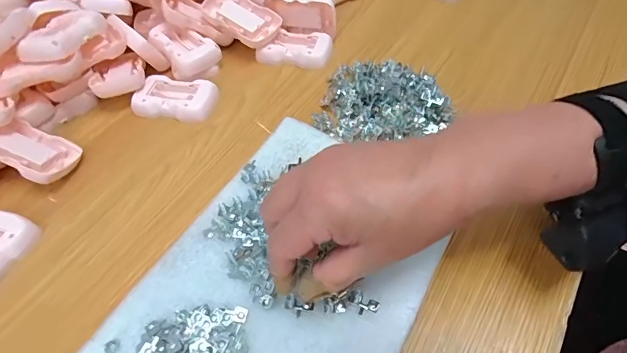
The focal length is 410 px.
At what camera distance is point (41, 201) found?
375mm

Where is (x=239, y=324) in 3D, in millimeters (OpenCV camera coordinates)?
(-51, 103, 285)

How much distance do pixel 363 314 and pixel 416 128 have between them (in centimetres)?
18.7

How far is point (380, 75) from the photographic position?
0.436 metres

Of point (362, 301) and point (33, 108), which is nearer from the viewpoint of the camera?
point (362, 301)

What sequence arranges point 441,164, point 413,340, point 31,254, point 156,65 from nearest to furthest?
point 441,164, point 413,340, point 31,254, point 156,65

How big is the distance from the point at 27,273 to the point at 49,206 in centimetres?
6.2

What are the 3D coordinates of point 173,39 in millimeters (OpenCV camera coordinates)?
(-166, -164, 487)

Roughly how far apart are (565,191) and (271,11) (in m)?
0.381

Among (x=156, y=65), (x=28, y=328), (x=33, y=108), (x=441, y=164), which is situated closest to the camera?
(x=441, y=164)

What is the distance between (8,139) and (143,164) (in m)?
0.117

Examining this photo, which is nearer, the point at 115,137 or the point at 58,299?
the point at 58,299

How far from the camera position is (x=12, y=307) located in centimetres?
32.3

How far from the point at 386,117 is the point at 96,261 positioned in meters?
0.288

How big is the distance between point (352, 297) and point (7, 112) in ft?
1.144

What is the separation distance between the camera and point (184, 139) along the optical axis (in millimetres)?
413

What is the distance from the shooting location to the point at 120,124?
43.2cm

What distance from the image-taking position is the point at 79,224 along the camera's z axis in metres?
0.369

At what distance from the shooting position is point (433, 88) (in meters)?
0.415

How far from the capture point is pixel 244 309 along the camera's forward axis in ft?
0.956

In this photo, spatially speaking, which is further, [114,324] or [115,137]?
[115,137]

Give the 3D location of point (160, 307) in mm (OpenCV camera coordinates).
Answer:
(-111, 95, 297)

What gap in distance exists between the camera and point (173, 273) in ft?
1.029
